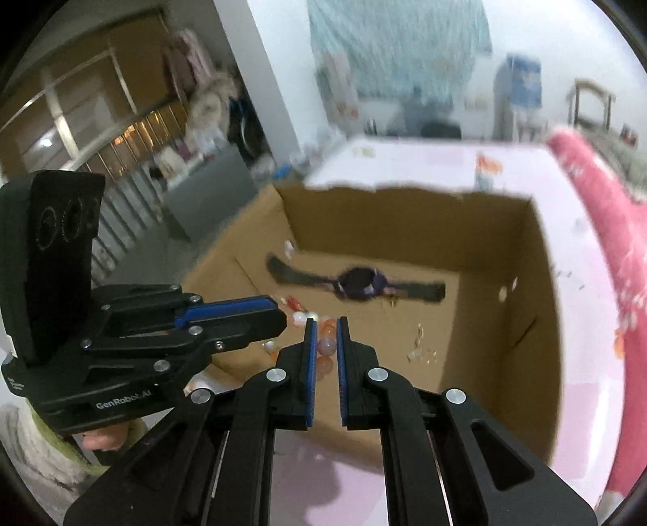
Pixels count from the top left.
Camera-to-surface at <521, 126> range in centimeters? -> 101.1 cm
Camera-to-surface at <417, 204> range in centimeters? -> 22.9 cm
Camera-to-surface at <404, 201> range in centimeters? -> 23.3 cm
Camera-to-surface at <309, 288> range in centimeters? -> 29.6 cm
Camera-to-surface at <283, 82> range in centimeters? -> 125.8 cm
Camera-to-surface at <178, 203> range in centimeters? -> 117.2 cm
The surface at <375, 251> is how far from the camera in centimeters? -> 29.8 cm
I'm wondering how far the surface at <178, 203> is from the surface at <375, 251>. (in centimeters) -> 129.9 cm
